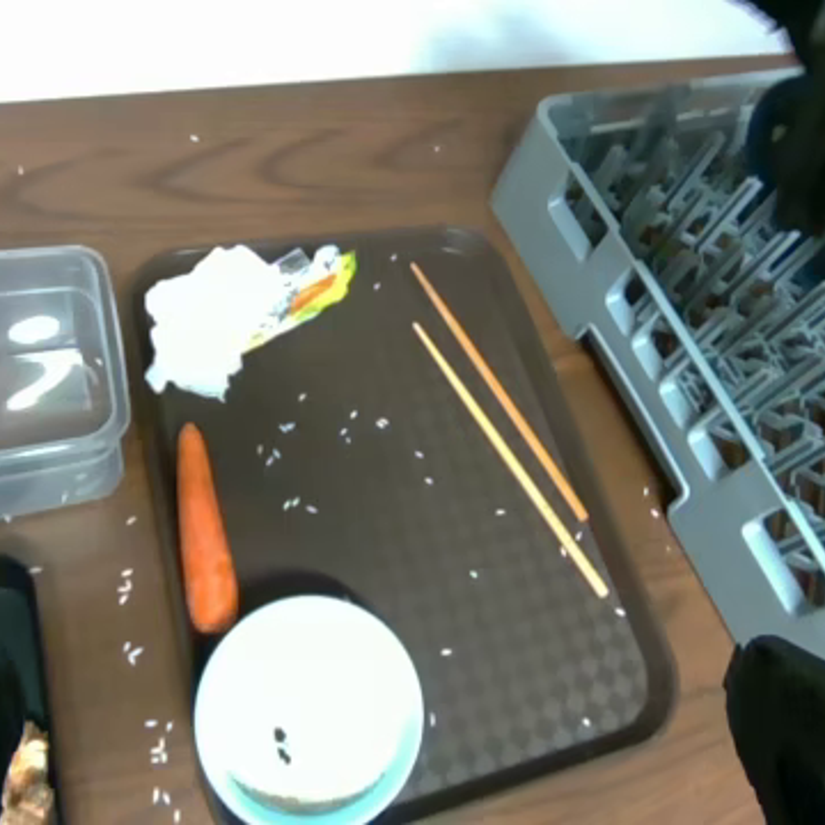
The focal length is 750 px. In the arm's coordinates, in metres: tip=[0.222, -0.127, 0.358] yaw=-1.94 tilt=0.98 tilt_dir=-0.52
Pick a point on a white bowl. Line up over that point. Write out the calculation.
White bowl: pixel (310, 700)
Going straight down, the gripper lands at: (232, 787)
Gap right in the image ≈ 0.040 m
Gap up in the image ≈ 0.046 m
Image right, in the arm's axes = (cos(yaw), sin(yaw)) = (cos(-1.94), sin(-1.94)) = (-0.361, -0.933)
Image up, in the arm's axes = (-sin(yaw), cos(yaw)) = (0.933, -0.361)
Move = gap right × image right + gap up × image up = 0.040 × (-0.361, -0.933) + 0.046 × (0.933, -0.361) = (0.028, -0.054) m
Target = tip + move = (0.222, -0.127) + (0.028, -0.054) = (0.250, -0.181) m
Length of the move = √(0.028² + (-0.054)²) = 0.061 m
Lined up before moving (within 0.02 m)? 0.061 ≥ 0.02, so no
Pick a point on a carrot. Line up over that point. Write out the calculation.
Carrot: pixel (207, 569)
Going straight down, the gripper lands at: (232, 787)
Gap right in the image ≈ -0.025 m
Gap up in the image ≈ 0.112 m
Image right, in the arm's axes = (cos(yaw), sin(yaw)) = (cos(-1.94), sin(-1.94)) = (-0.361, -0.933)
Image up, in the arm's axes = (-sin(yaw), cos(yaw)) = (0.933, -0.361)
Move = gap right × image right + gap up × image up = -0.025 × (-0.361, -0.933) + 0.112 × (0.933, -0.361) = (0.114, -0.017) m
Target = tip + move = (0.222, -0.127) + (0.114, -0.017) = (0.336, -0.144) m
Length of the move = √(0.114² + (-0.017)²) = 0.115 m
Lined up before moving (within 0.02 m)? 0.115 ≥ 0.02, so no
